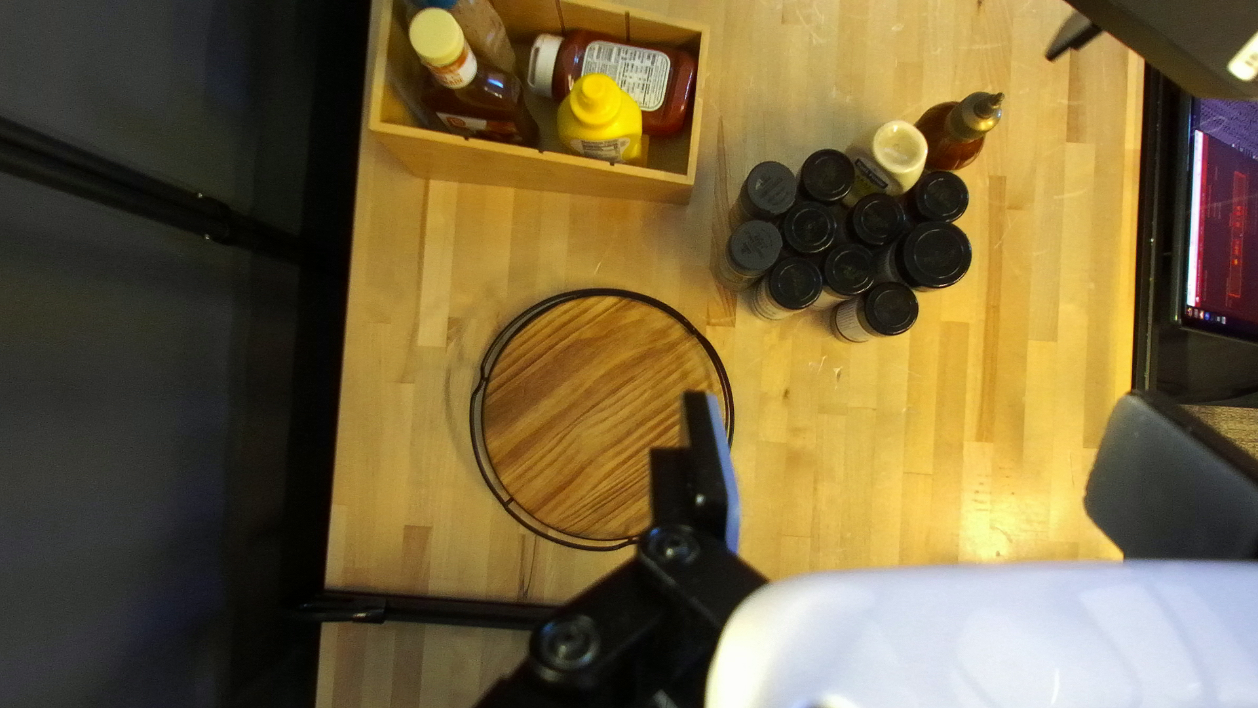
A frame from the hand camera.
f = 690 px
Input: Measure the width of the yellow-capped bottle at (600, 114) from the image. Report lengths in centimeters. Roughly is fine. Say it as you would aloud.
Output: seven centimetres
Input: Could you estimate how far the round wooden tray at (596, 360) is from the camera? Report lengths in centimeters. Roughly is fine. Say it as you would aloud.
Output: sixty-five centimetres
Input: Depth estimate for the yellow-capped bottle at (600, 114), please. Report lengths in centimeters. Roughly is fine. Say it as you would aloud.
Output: fifty-five centimetres
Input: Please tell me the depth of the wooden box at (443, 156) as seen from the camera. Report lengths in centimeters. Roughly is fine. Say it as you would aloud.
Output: sixty-one centimetres
